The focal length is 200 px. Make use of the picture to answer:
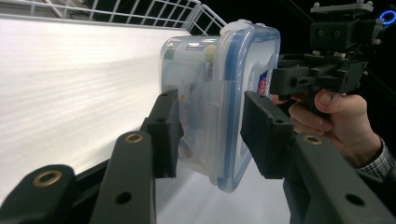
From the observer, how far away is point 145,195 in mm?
51

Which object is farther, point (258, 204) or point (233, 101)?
point (258, 204)

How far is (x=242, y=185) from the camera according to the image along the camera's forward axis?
48.3 centimetres

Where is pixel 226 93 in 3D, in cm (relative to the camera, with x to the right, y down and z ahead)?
(1.5, -1.0, 10.9)

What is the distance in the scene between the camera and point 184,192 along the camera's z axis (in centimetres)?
37.8

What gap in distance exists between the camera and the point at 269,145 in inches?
3.13

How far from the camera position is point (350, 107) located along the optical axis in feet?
0.684

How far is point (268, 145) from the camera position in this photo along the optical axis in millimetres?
80

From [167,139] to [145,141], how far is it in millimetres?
10

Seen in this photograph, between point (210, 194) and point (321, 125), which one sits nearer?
point (321, 125)

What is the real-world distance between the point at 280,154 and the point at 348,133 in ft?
0.679

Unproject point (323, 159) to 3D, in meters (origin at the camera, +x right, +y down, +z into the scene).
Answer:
(0.040, 0.015, 0.064)

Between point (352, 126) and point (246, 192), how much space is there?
0.312 m

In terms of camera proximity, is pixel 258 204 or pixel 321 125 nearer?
pixel 321 125

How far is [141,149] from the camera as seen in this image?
0.070 m

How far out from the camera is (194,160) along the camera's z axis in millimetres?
144

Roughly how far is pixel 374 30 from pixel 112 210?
0.270 metres

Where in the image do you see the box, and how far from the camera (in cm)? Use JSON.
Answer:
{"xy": [219, 93], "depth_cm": 11.1}
